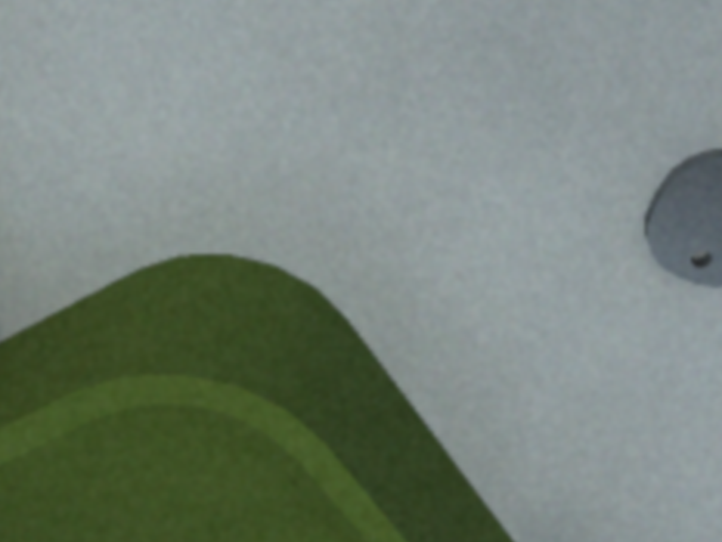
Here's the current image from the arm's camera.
- depth of the point at 184,103
- 18.6 centimeters.
- What's the camera's distance to the point at 444,243?
- 19.7 centimeters.
- How much distance separates the camera from the point at 379,187?
- 19.2 centimeters.
- What's the distance to the point at 261,438 from the camera position?
- 22.3 centimeters.
- distance from camera to the point at 481,320?
- 20.6 centimeters.
